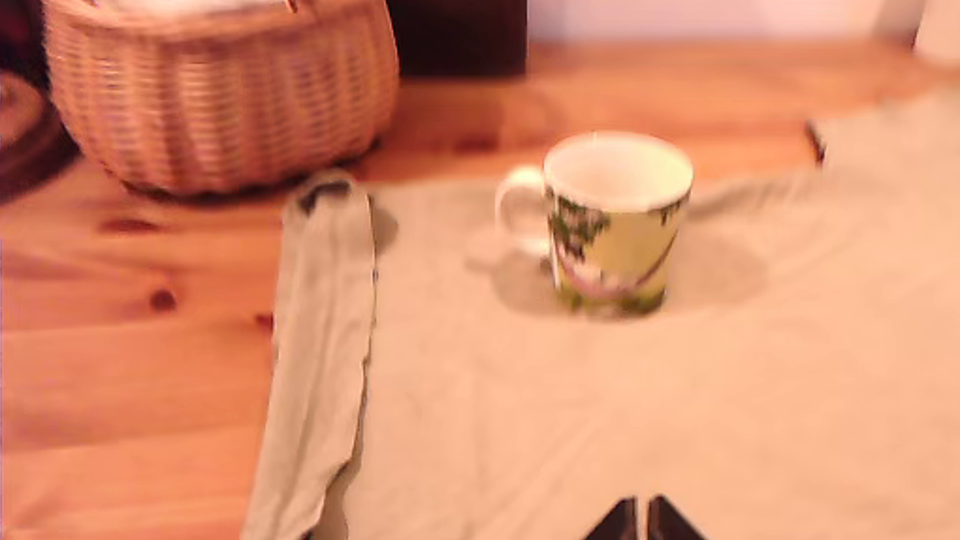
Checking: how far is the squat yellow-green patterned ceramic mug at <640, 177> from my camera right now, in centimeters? approx. 49.8 centimeters
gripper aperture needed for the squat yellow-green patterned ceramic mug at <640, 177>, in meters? approx. 0.107 meters
